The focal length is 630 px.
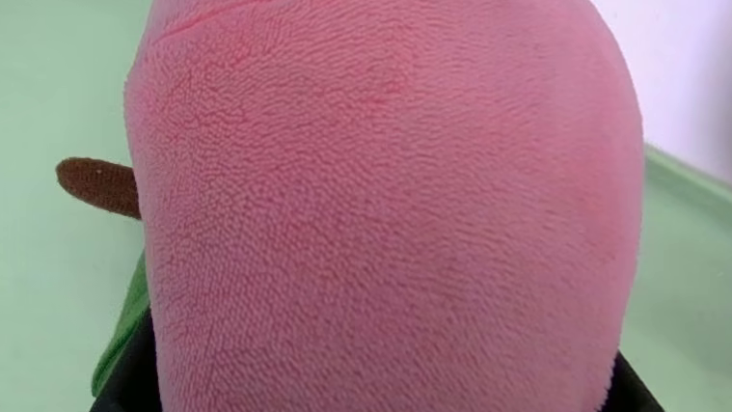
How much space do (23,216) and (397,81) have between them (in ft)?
0.543

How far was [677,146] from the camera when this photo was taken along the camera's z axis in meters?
0.192

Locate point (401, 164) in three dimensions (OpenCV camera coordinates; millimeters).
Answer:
(4, -4, 70)

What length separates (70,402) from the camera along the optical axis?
0.586 ft

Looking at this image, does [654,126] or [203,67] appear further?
[654,126]

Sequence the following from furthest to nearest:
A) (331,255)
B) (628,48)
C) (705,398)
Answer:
(628,48)
(705,398)
(331,255)

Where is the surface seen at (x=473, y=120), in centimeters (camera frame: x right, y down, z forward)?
(1.2, -0.9, 7.2)

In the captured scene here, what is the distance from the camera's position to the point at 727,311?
0.181 m

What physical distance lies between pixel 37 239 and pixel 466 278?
0.167 metres

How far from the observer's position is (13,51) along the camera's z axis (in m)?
0.202

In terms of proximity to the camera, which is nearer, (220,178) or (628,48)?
(220,178)

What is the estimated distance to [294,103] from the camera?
0.071m

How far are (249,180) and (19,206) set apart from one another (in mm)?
157

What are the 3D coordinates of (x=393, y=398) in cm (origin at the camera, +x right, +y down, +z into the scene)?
(0.3, 2.1, 6.7)

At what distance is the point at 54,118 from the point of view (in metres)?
0.197

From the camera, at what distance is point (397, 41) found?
0.240ft

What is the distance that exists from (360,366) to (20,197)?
16.8 centimetres

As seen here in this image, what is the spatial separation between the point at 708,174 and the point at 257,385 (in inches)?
6.50

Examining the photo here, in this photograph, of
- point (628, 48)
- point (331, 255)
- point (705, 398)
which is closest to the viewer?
point (331, 255)

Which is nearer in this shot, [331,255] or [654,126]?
[331,255]

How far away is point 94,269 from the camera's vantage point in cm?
18.7

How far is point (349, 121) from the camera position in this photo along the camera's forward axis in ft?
0.230
